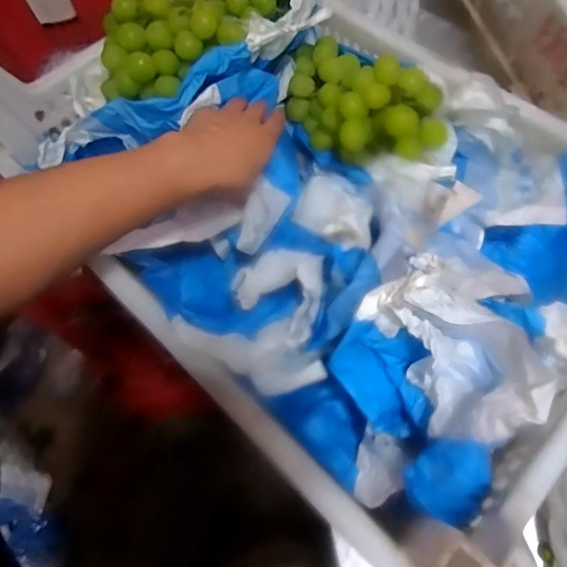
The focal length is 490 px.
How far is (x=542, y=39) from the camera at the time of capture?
547 mm

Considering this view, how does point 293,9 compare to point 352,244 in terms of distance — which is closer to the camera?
point 352,244

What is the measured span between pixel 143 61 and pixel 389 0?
0.449 meters

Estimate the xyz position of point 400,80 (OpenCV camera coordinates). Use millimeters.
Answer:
(117, -202, 459)

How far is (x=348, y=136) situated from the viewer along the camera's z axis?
1.526 ft

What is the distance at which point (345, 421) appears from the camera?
16.21 inches

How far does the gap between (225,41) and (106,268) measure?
251mm

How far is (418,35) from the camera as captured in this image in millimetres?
725

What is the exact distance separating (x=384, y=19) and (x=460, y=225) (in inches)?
17.57

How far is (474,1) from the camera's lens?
671 millimetres

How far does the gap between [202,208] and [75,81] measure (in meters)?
0.201

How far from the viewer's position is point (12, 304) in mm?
334

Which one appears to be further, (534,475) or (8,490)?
(8,490)

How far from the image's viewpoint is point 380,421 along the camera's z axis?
37.9cm

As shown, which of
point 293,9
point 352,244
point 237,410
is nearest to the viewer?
point 237,410

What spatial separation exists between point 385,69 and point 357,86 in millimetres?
32

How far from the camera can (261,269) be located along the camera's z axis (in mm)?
427

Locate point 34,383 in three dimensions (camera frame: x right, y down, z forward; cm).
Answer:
(-68.2, 27.1, 149.2)

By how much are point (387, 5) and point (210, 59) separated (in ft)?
1.334

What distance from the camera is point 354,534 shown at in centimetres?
32.2

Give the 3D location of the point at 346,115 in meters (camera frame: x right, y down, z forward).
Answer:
(0.063, -0.166, 0.464)

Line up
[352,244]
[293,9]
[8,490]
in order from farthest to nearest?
[8,490], [293,9], [352,244]
